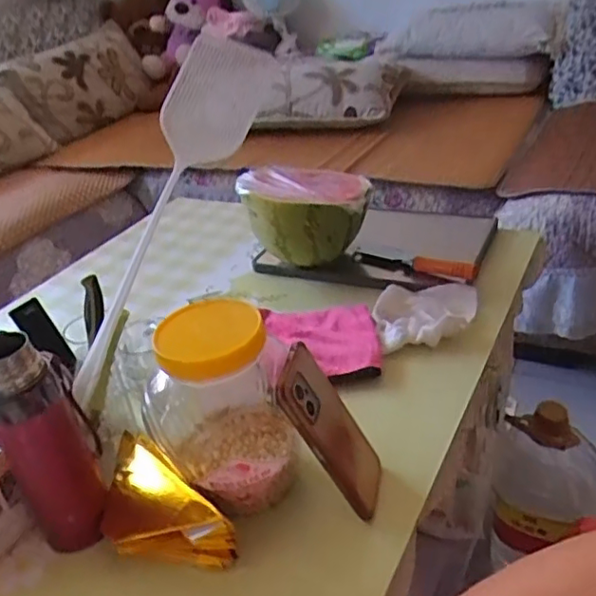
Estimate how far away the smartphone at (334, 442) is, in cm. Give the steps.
Opposite edges: (283, 364), (377, 500)
True size across the view ≈ 14.8 cm
Size in the image = √((377 − 283)² + (500 − 364)²) = 165 px
Focal length ≈ 600 px
Depth = focal length × true size ÷ size in the image = 600 × 14.8 ÷ 165 = 53.8 cm
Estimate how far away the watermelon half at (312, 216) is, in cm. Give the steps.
Opposite edges: (235, 189), (371, 189)
True size across the view ≈ 21.0 cm
Size in the image = 371 − 235 = 136 px
Depth = focal length × true size ÷ size in the image = 600 × 21.0 ÷ 136 = 92.6 cm
